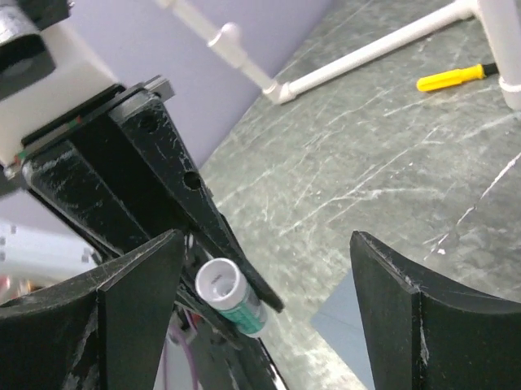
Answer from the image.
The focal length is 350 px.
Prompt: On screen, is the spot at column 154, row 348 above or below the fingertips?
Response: The spot at column 154, row 348 appears below the fingertips in the camera image.

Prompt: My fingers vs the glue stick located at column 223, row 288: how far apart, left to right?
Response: For the glue stick located at column 223, row 288: 20 millimeters to the left.

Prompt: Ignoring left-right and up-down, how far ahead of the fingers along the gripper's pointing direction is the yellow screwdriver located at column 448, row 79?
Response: Around 347 millimeters to go.

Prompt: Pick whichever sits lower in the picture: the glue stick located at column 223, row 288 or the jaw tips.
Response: In the picture, the glue stick located at column 223, row 288 appears lower than the jaw tips.

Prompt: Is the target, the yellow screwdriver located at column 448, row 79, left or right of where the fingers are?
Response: right

